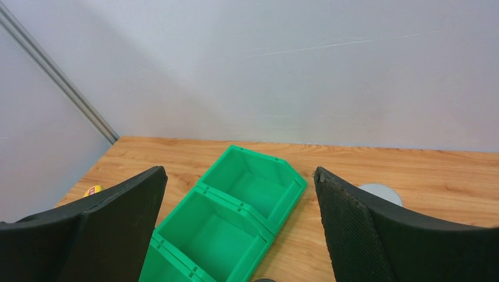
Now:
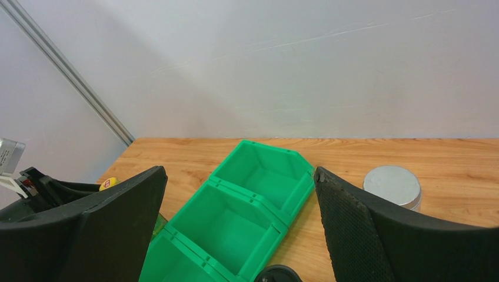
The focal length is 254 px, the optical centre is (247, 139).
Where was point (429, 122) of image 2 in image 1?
[412, 134]
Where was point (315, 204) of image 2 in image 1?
[301, 211]
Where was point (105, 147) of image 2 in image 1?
[88, 145]
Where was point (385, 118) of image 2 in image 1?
[370, 129]
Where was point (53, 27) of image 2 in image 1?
[31, 19]
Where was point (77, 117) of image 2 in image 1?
[58, 115]
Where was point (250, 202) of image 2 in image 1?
[237, 211]
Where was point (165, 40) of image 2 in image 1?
[153, 41]
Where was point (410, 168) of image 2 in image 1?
[393, 178]
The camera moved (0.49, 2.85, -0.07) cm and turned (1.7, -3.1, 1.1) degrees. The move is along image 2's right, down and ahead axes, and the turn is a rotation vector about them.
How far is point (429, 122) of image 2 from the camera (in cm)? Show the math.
Match in image 1: (412, 134)
Lens distortion: small
Corrected for the turn = (412, 134) rotated by (-1.7, 3.1, -1.1) degrees = (432, 138)
Parallax in y = 138 - 122 = 16 px
Pixels from centre = 138 - 139 = -1 px
Depth = (focal length * move down - pixels from centre * move ahead) / parallax = (254 * 2.85 - (-1) * (-0.07)) / 16 = (723.9 - 0.07) / 16 = 723.83 / 16 = 45.2 cm
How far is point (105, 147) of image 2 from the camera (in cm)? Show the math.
Match in image 1: (88, 145)
Lens distortion: small
Corrected for the turn = (88, 145) rotated by (-1.7, 3.1, -1.1) degrees = (107, 155)
Parallax in y = 155 - 147 = 8 px, too small to triangulate
Depth by eye ~ 89.3 cm
